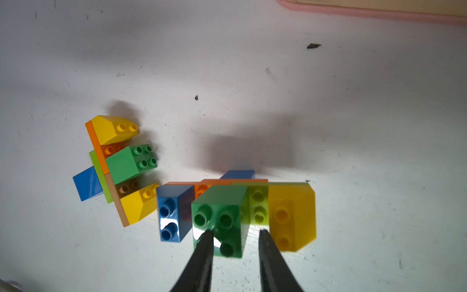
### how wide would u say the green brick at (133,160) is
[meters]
0.034 m.

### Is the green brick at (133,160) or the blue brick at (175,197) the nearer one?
The blue brick.

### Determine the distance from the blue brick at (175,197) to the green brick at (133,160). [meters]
0.106 m.

